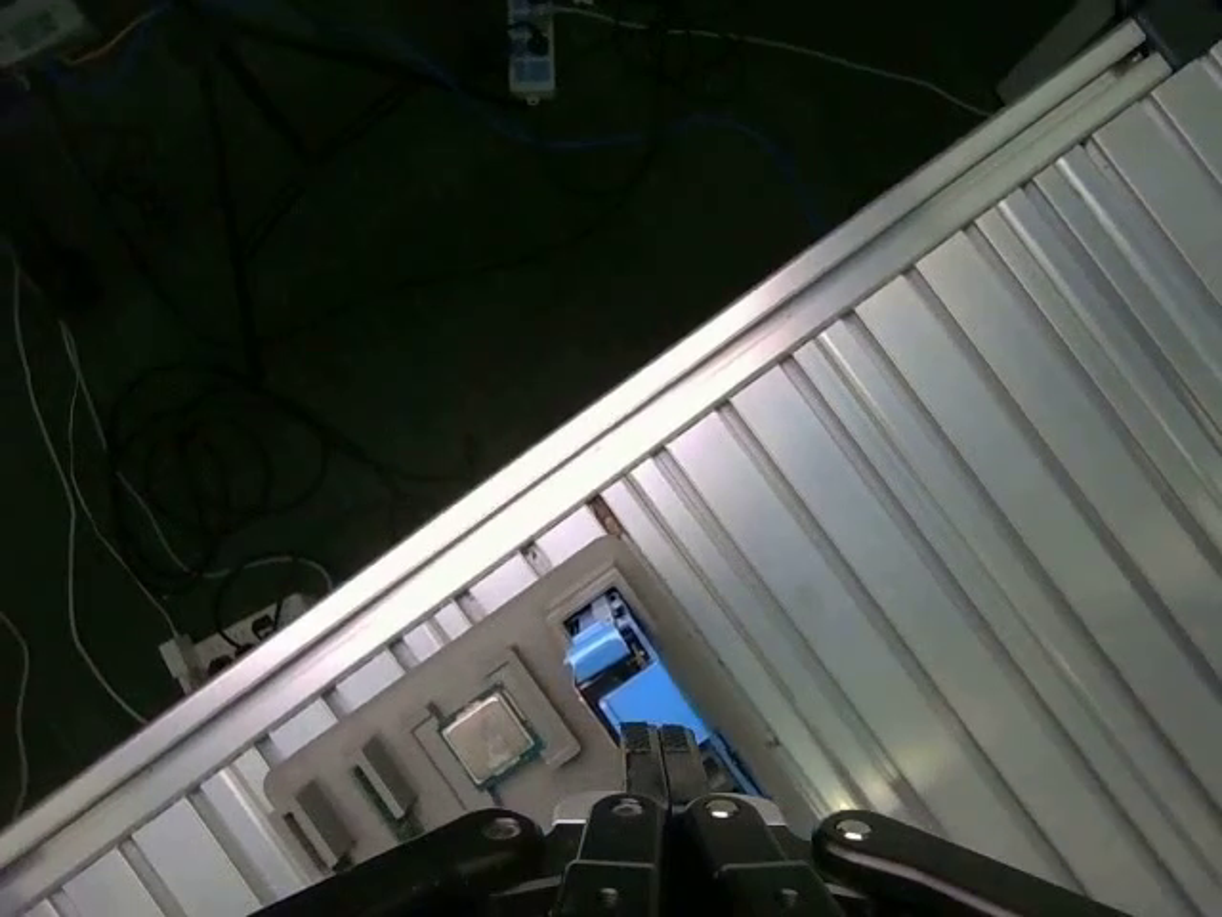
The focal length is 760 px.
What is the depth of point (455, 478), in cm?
119.3
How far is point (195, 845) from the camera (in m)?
0.36
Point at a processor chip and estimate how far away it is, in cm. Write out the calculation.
Location: (485, 734)
Opposite edges: (458, 760), (519, 717)
Apparent size = sqrt((519 - 458)**2 + (760 - 717)**2) = 75 px
Real size ~ 3.4 cm
Depth = focal length * real size / apparent size = 760 * 3.4 / 75 = 34.5 cm
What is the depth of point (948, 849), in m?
0.10
